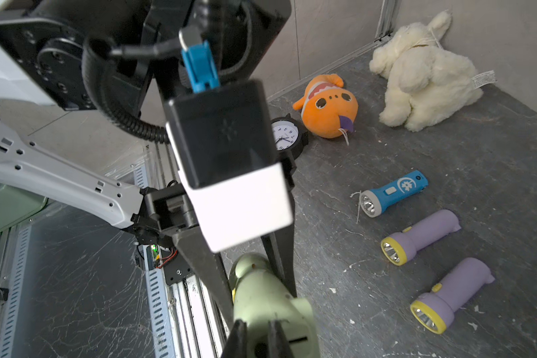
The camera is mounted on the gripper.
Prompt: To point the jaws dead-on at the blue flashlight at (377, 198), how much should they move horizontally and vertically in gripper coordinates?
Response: 20.7cm to the right; 8.7cm down

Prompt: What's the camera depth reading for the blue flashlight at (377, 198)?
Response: 40.1cm

